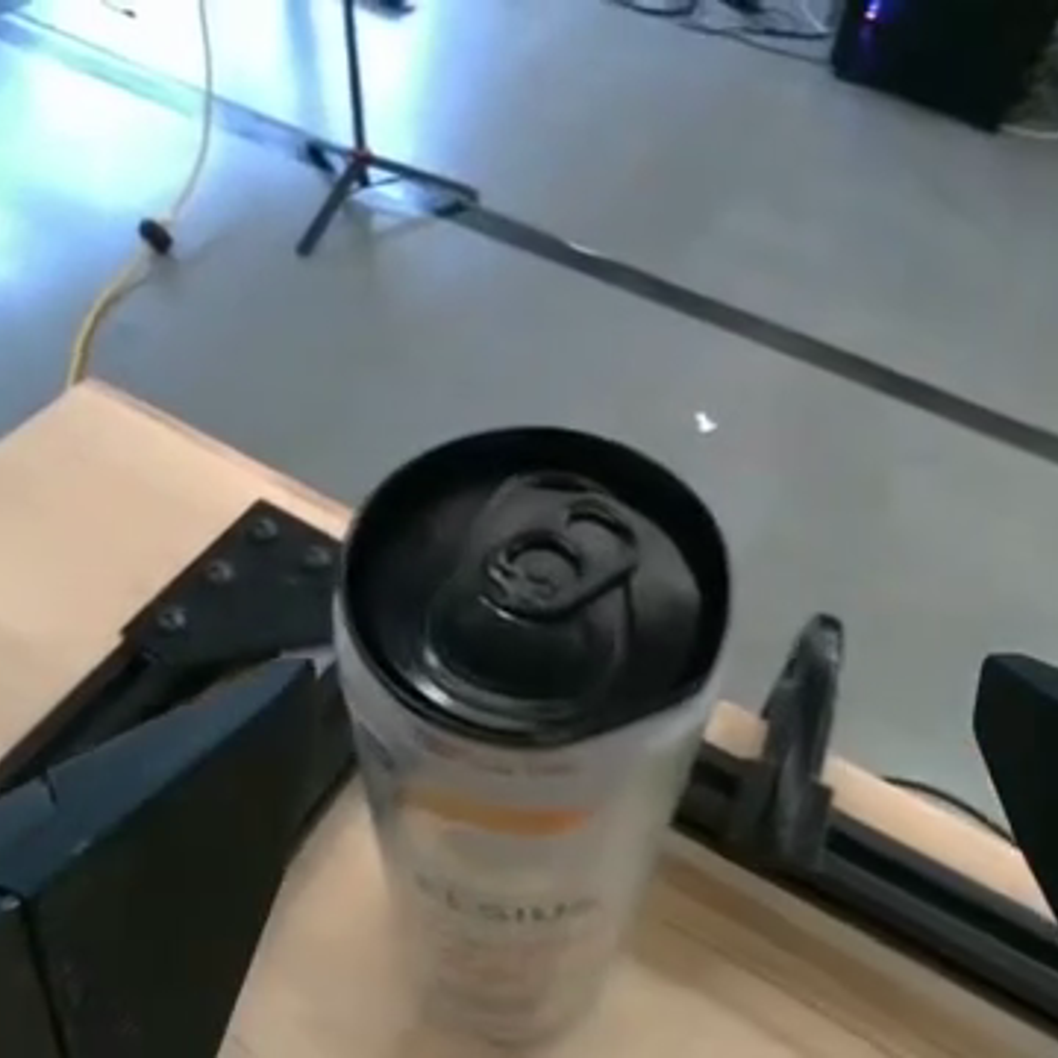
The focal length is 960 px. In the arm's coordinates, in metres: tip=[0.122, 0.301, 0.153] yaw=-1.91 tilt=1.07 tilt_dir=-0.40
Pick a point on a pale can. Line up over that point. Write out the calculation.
Pale can: at (521, 747)
Where the gripper would land: (632, 782)
Error right in the picture ~ -0.015 m
Error up in the picture ~ 0.000 m
Picture right, in the arm's axes = (cos(yaw), sin(yaw)) = (cos(-1.91), sin(-1.91)) = (-0.333, -0.943)
Picture up, in the arm's axes = (-sin(yaw), cos(yaw)) = (0.943, -0.333)
Move = error right * picture right + error up * picture up = -0.015 * (-0.333, -0.943) + 0.000 * (0.943, -0.333) = (0.005, 0.014) m
New position = tip + move = (0.122, 0.301) + (0.005, 0.014) = (0.127, 0.315) m
Length of the move = sqrt(0.005**2 + 0.014**2) = 0.015 m
Lined up already (within 0.02 m)? 0.015 < 0.02, so yes
